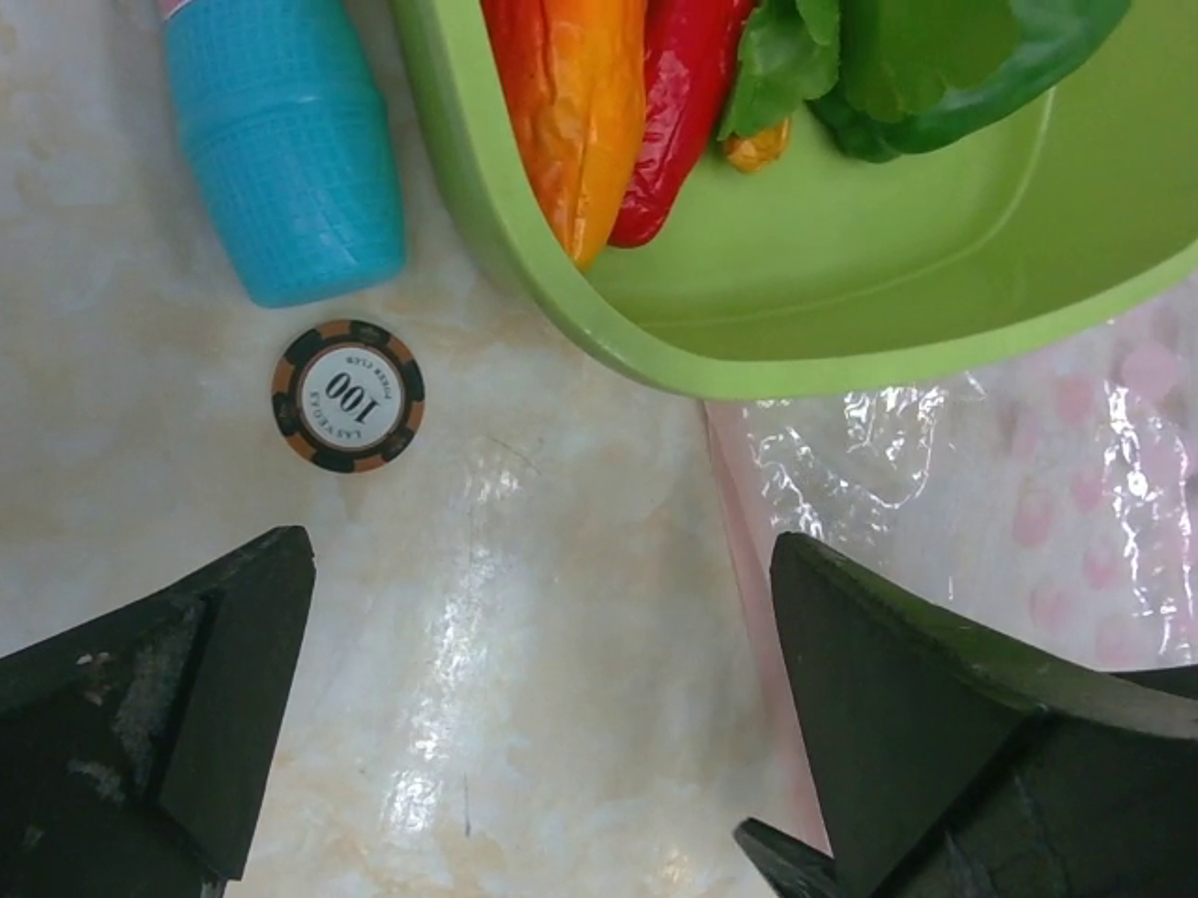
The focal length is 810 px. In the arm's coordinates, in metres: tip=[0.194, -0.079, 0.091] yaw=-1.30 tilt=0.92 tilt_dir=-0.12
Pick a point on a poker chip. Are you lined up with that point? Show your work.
Poker chip: at (349, 378)
Going straight down, the gripper lands at: (402, 508)
Error right in the image ≈ -0.016 m
Error up in the image ≈ 0.035 m
Image right, in the arm's axes = (cos(yaw), sin(yaw)) = (cos(-1.30), sin(-1.30)) = (0.267, -0.964)
Image up, in the arm's axes = (-sin(yaw), cos(yaw)) = (0.964, 0.267)
Move = error right * image right + error up * image up = -0.016 * (0.267, -0.964) + 0.035 * (0.964, 0.267) = (0.029, 0.025) m
Goal = tip + move = (0.194, -0.079) + (0.029, 0.025) = (0.223, -0.054) m
Distance to move = sqrt(0.029^2 + 0.025^2) = 0.038 m
Lined up (within 0.02 m)? 0.038 >= 0.02, so no
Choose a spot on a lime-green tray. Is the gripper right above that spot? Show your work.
Lime-green tray: at (839, 275)
Going straight down, the gripper lands at: (402, 508)
Error right in the image ≈ 0.151 m
Error up in the image ≈ 0.074 m
Image right, in the arm's axes = (cos(yaw), sin(yaw)) = (cos(-1.30), sin(-1.30)) = (0.267, -0.964)
Image up, in the arm's axes = (-sin(yaw), cos(yaw)) = (0.964, 0.267)
Move = error right * image right + error up * image up = 0.151 * (0.267, -0.964) + 0.074 * (0.964, 0.267) = (0.112, -0.126) m
Goal = tip + move = (0.194, -0.079) + (0.112, -0.126) = (0.306, -0.205) m
Distance to move = sqrt(0.112^2 + (-0.126)^2) = 0.169 m
Lined up (within 0.02 m)? 0.169 >= 0.02, so no
